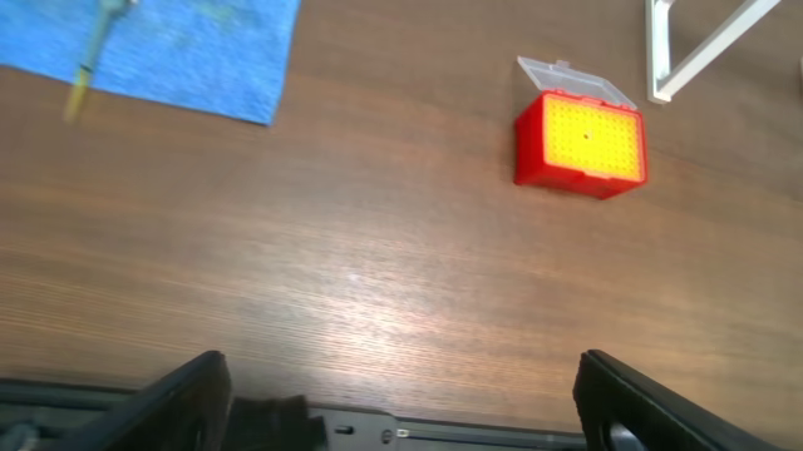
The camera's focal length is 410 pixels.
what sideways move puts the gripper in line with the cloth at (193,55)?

left 8.6 inches

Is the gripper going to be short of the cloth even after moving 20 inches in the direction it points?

no

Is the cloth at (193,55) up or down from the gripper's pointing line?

up

